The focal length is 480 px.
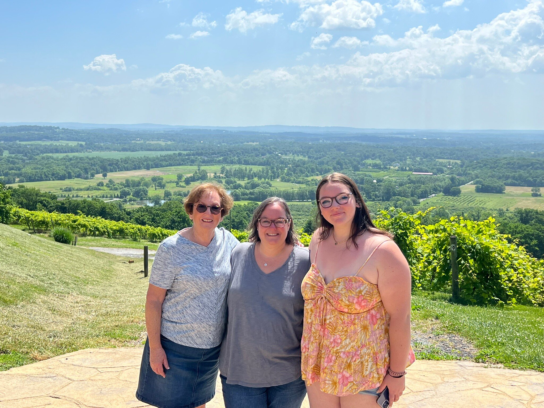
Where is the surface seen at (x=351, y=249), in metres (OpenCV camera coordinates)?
(0.36, 0.20, 2.16)

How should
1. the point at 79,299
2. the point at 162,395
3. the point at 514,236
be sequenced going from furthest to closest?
the point at 514,236, the point at 79,299, the point at 162,395

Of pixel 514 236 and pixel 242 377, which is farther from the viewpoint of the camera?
pixel 514 236

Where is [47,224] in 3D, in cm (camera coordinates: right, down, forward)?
(-1172, 109, 2498)

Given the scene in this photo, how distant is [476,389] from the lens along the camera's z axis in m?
3.62

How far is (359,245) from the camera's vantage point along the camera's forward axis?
2133mm

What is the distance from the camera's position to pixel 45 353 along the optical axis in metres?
4.59

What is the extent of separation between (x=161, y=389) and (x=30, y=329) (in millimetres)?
3638

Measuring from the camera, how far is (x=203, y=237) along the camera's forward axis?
2.45 metres

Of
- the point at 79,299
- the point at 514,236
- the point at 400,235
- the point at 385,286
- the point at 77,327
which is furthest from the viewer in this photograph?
the point at 514,236

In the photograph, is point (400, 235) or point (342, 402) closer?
point (342, 402)

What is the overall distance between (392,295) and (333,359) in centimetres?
39

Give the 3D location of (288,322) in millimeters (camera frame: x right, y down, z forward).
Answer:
(76, 551, 2215)

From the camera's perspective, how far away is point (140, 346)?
5.10m

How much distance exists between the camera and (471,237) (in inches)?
303

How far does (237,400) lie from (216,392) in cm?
158

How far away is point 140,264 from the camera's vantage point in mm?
15602

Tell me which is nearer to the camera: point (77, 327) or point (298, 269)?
point (298, 269)

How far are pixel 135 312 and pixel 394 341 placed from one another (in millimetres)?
5626

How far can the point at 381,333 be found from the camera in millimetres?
2092

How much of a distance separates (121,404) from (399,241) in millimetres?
6854

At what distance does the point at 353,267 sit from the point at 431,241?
23.6 feet

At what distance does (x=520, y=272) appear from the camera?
789 centimetres
